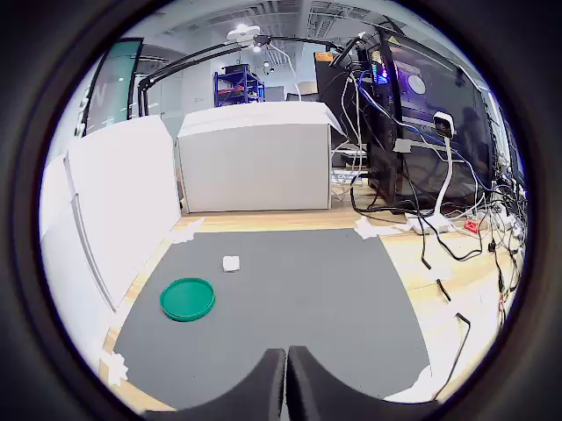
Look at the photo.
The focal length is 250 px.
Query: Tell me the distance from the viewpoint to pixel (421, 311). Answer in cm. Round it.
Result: 24
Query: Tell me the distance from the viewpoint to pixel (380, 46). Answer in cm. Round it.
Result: 35
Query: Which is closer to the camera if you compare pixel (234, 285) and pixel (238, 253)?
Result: pixel (234, 285)
